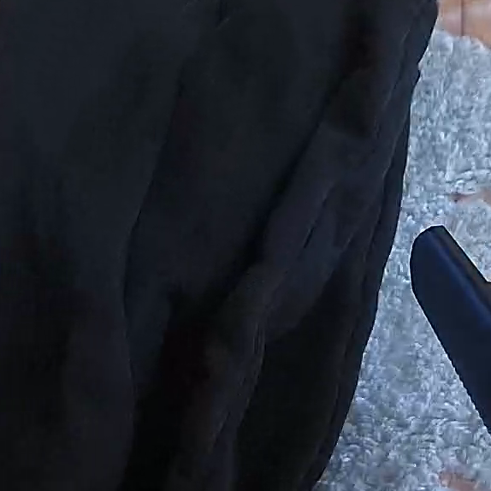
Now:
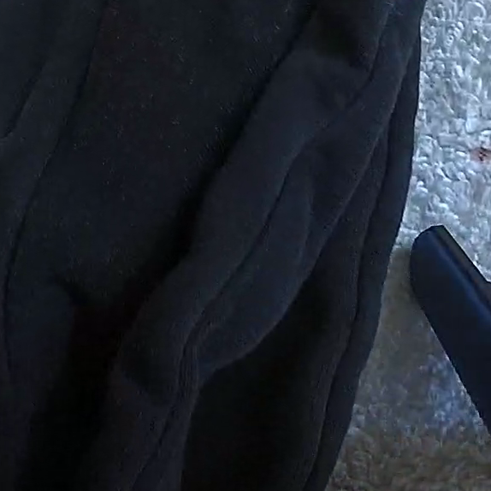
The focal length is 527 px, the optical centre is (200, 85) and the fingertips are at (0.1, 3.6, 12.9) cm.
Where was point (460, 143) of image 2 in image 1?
[440, 189]
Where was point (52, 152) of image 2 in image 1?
[143, 203]
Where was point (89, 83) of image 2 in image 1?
[168, 149]
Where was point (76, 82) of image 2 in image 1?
[157, 149]
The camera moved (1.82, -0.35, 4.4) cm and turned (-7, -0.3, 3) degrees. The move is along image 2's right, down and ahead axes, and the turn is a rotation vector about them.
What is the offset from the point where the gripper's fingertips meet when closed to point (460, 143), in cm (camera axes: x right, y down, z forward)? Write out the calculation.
In image 1: (440, 189)
Lens distortion: too large to triangulate
Estimated depth: about 11.3 cm
Right of the camera: about 6.1 cm
Down from the camera: about 1.4 cm
From the fingertips = (right, down, depth) - fingertips = (6.1, 1.4, 11.3) - (0.1, 3.6, 12.9) = (6.0, -2.2, -1.6) cm
Is that point where the fingertips would close? no
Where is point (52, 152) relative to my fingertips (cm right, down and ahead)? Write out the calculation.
In image 1: (143, 203)
Lens distortion: small
With the camera's turn undone = (143, 203) rotated by (7, 0.3, -3) degrees = (151, 140)
Disparity in x = 151 - 52 = 99 px
Pixels from centre = 151 - 200 = -49 px
Depth = (focal length * move right - pixels from centre * move ahead) / disparity = (527 * 1.82 - (-49) * 4.4) / 99 = (959.14 - (-215.6)) / 99 = 1174.74 / 99 = 11.9 cm
Right of the camera = (x - centre x) * depth / focal length = (52 - 200) * 11.9 / 527 = -3.3 cm
Down from the camera = (y - centre y) * depth / focal length = (152 - 85) * 11.9 / 527 = 1.5 cm
From the fingertips = (right, down, depth) - fingertips = (-3.3, 1.5, 11.9) - (0.1, 3.6, 12.9) = (-3.4, -2.1, -1.0) cm
Is that point where the fingertips would close? no
